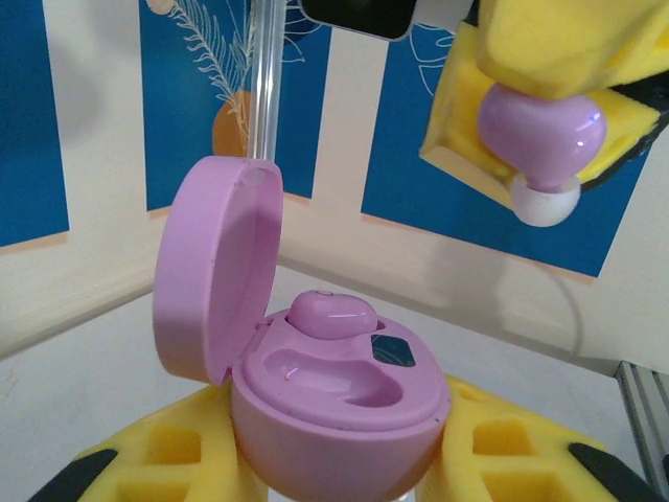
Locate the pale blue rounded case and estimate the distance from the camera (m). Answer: Not visible.
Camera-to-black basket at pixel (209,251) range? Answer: No black basket visible.
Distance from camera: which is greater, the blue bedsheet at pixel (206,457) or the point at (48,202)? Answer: Not in the image.
